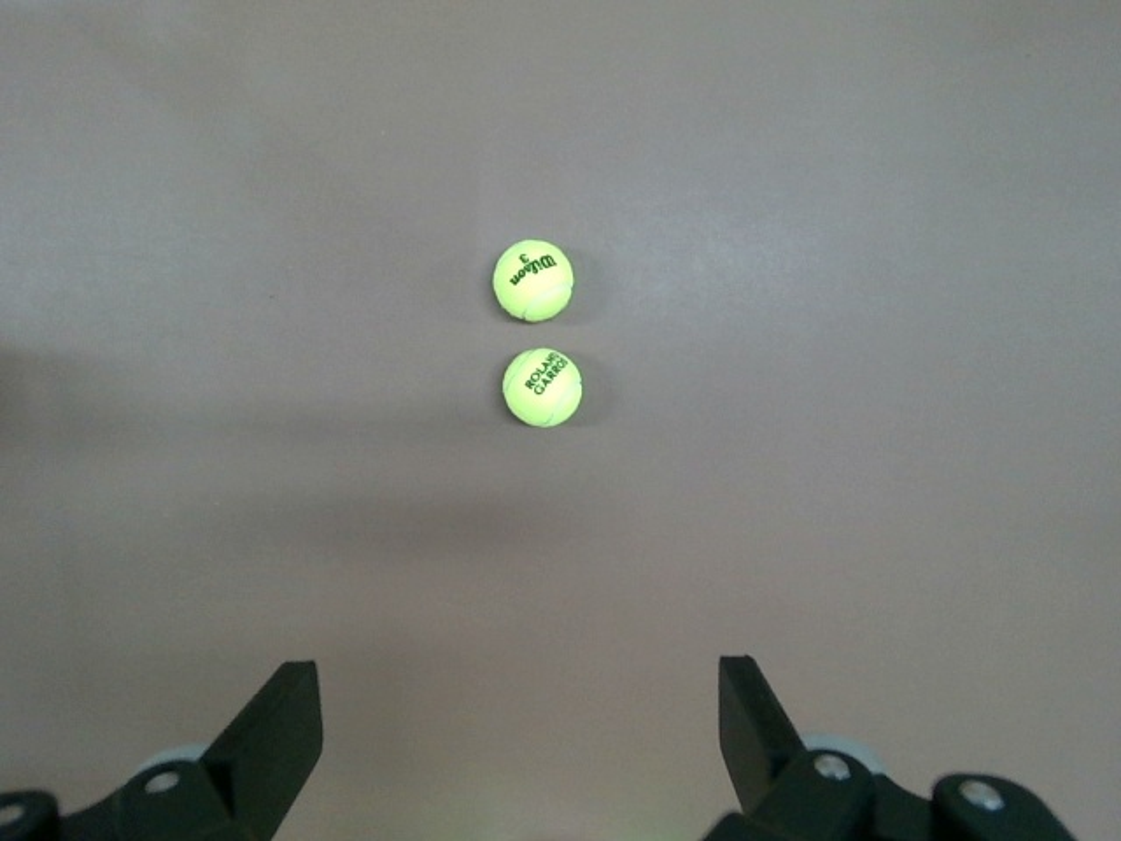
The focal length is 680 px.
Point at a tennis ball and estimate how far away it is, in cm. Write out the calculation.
Position in the image: (543, 389)
Edge pixels: (503, 388), (580, 388)
Apparent span = 580 - 503 = 77 px
Real span ≈ 6.6 cm
Distance = focal length * real span / apparent span = 680 * 6.6 / 77 = 58.3 cm
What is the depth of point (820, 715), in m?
0.68
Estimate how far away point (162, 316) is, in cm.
62.6
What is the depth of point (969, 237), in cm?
60.1
